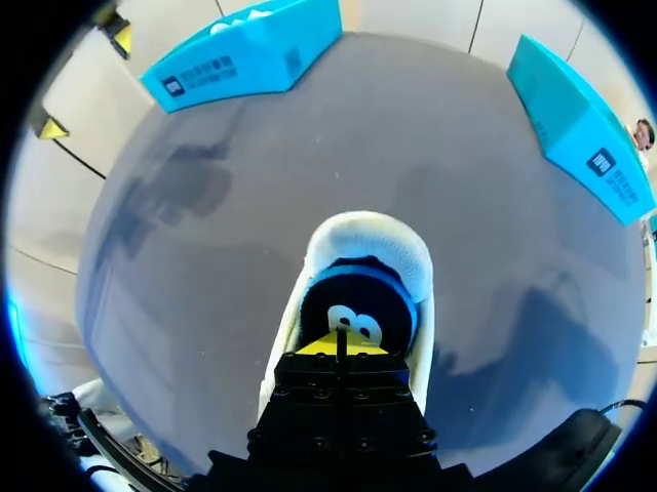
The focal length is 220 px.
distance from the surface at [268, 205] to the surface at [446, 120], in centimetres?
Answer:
Approximately 24.2 centimetres.
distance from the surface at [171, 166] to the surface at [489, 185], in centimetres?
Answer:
Approximately 44.4 centimetres.
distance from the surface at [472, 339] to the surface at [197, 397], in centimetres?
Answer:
Approximately 29.3 centimetres.
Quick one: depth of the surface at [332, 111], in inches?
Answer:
9.2 inches from the camera.
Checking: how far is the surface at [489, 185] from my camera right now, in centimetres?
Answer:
I'd say 19.2 centimetres.
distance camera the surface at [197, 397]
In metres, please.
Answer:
0.160 metres, roughly.
